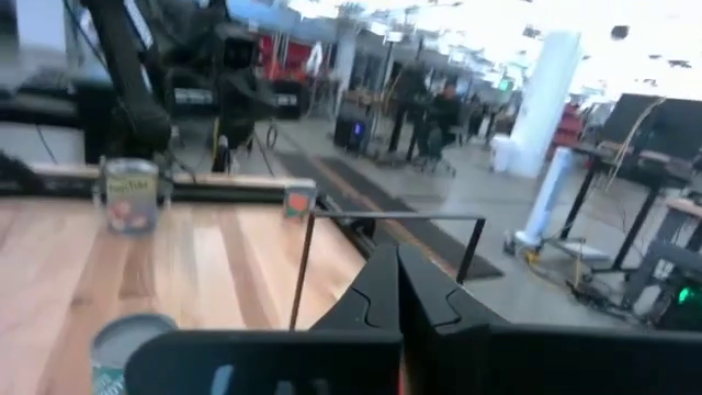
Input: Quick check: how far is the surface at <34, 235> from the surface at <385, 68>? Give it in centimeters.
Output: 457 cm.
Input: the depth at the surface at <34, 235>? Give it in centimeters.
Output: 48 cm.
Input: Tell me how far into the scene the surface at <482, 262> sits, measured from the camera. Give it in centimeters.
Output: 257 cm.
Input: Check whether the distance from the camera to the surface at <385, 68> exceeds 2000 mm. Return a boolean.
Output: True
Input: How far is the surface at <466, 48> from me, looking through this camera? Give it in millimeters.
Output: 4642 mm.
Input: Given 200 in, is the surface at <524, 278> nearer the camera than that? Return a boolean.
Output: True
